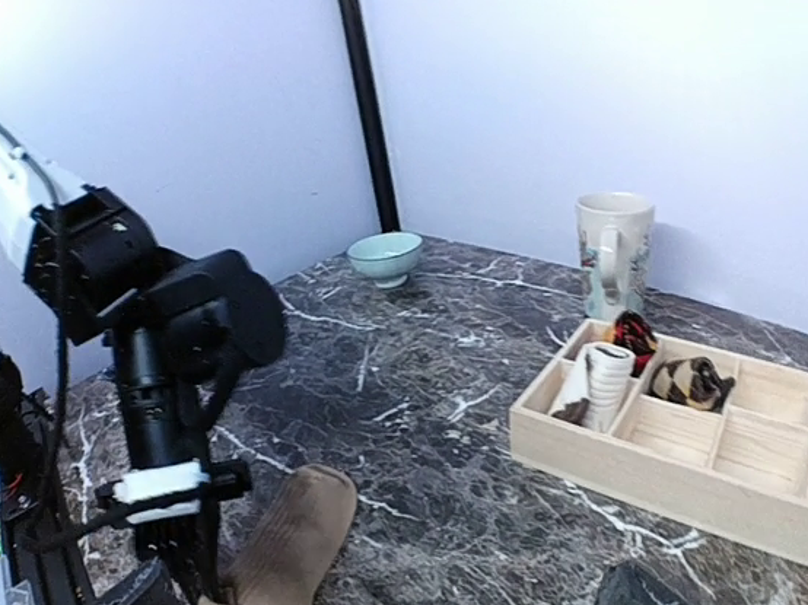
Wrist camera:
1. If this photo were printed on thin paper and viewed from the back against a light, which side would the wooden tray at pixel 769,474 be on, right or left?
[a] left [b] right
[a]
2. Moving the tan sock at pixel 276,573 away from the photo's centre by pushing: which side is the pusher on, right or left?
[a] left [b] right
[b]
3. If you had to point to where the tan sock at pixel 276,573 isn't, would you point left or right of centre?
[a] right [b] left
[a]
